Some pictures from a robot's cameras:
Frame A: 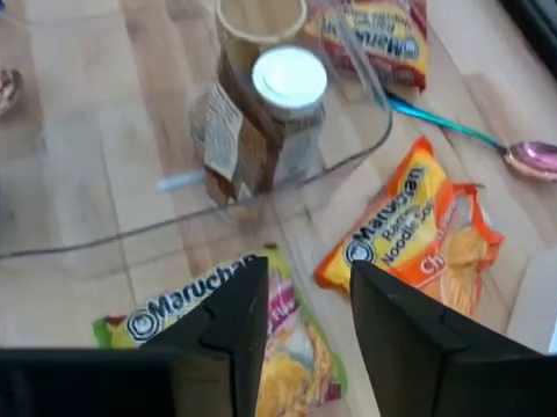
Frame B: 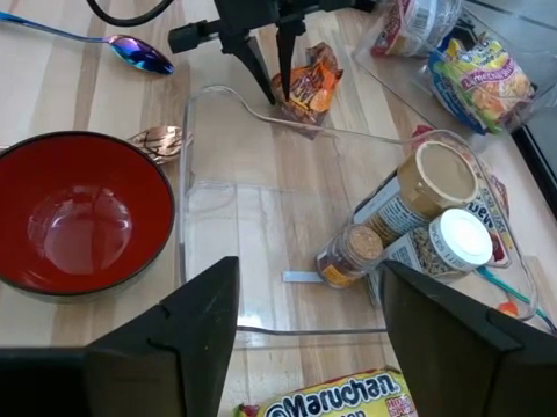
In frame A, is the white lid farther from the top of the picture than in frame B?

No

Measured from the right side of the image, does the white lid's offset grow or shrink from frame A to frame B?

Shrink

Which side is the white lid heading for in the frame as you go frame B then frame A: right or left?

Left

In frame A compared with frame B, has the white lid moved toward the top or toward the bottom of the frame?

Toward the top

